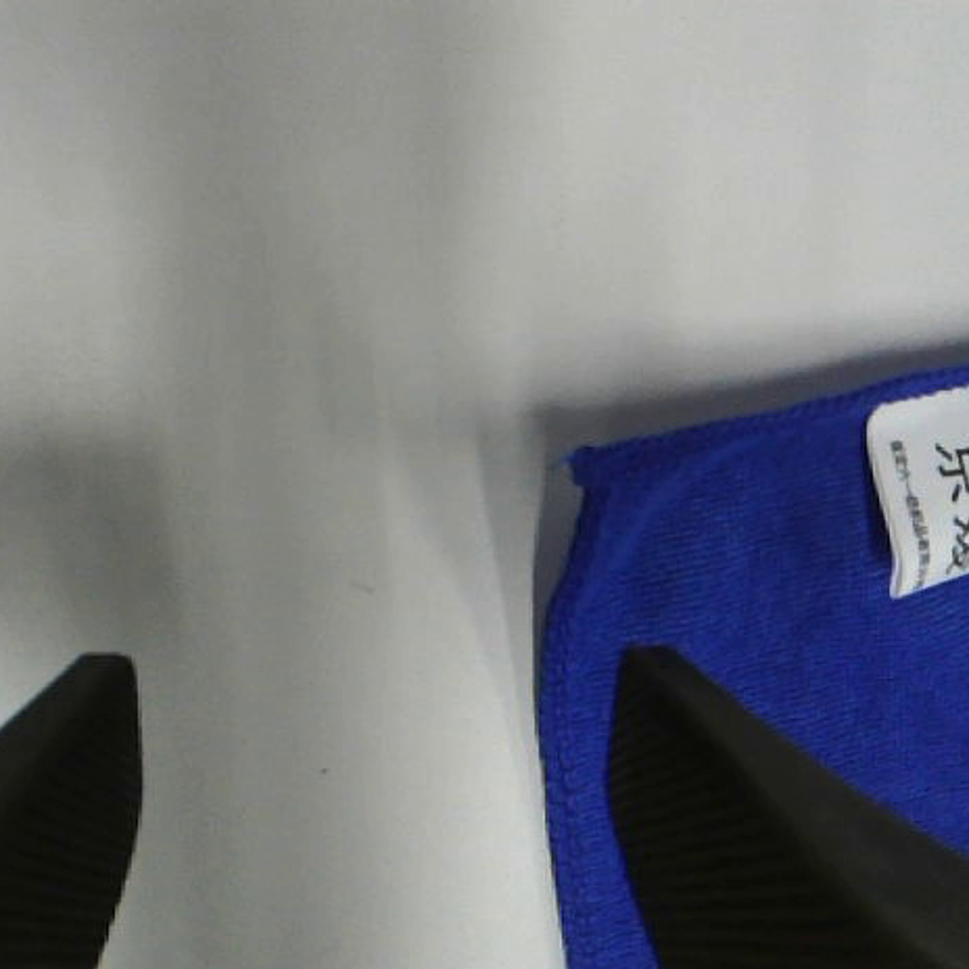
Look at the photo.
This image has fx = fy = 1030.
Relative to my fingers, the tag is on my right.
